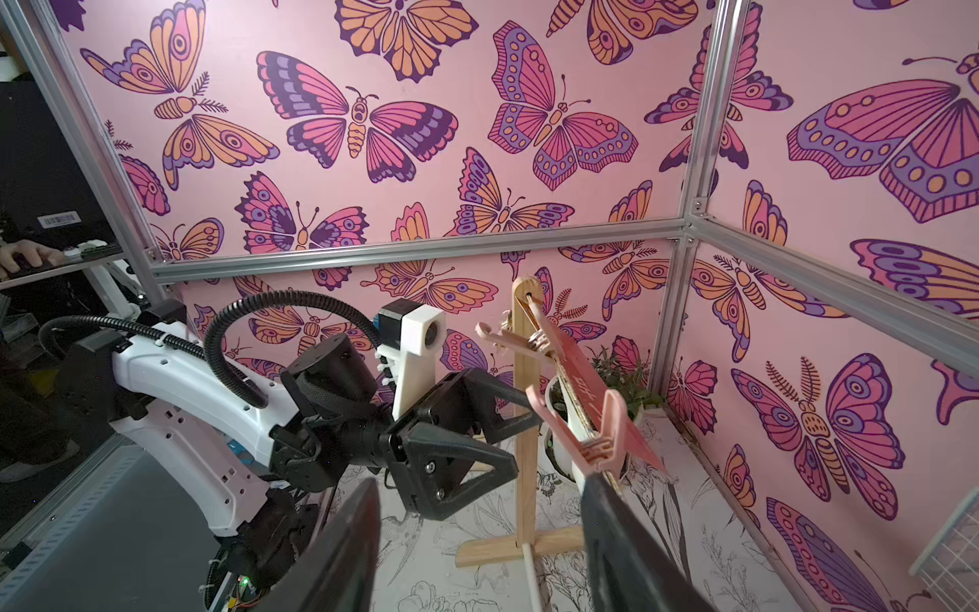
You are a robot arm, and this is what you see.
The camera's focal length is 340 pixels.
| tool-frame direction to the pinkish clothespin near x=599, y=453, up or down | down |
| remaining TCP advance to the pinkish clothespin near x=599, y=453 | 0.055 m |
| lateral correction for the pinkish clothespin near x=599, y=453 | right |
